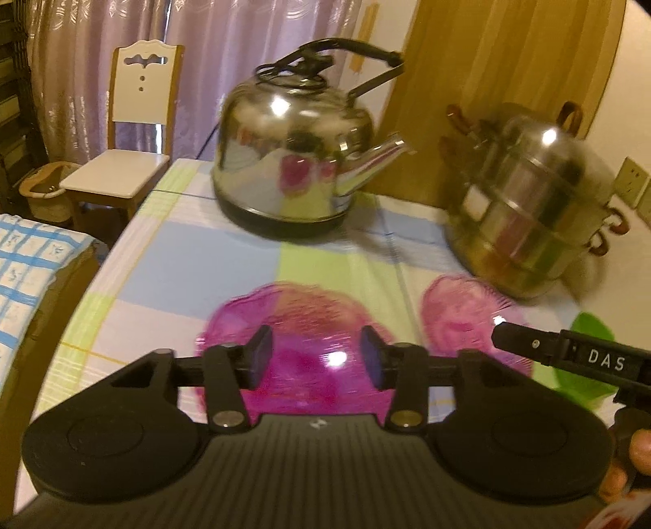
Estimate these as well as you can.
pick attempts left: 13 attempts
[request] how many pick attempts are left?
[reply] there are 13 attempts left.
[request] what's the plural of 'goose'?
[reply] geese
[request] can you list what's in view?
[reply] there's a shiny kettle, a stacked metal pot, two pink see-through dishes, something green, a chair, curtains and a black gripper.
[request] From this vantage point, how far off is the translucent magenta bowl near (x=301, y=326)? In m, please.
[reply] Approx. 0.282 m.
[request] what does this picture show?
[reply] a black gripper is reaching over a checked tablecloth with metal cookware and pink glassy dishes on it.
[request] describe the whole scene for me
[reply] it's a home interior with a table covered in a pastel checked cloth, holding a kettle, a steel pot and some pink dishes. a pale chair stands behind it near shiny purplish curtains. a black two-jawed gripper fills the bottom of the view, with a bit of someone's hand at the right.
